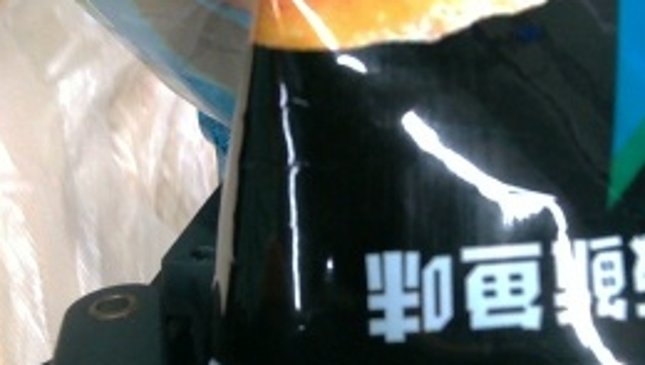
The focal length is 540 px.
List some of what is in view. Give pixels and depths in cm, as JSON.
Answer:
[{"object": "snack bag", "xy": [504, 192], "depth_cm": 5.6}]

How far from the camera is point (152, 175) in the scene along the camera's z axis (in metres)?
0.237

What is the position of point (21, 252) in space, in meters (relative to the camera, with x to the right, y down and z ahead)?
(-0.101, 0.023, 0.195)

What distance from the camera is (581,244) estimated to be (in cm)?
5.5

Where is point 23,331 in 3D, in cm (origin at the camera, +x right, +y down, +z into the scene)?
(-10.4, 5.2, 20.4)

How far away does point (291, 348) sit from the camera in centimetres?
5.8

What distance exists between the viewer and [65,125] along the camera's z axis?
0.708 ft

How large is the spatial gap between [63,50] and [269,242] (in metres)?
0.191

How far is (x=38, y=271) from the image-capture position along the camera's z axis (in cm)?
20.1

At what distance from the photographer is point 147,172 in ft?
0.777

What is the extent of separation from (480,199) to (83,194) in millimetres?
196

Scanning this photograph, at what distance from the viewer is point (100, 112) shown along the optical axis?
0.227 meters

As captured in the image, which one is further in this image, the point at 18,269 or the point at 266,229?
the point at 18,269

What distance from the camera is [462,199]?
56mm

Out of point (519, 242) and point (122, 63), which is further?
point (122, 63)

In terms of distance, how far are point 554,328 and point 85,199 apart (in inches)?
7.91

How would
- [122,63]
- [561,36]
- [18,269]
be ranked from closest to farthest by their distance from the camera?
[561,36] → [18,269] → [122,63]
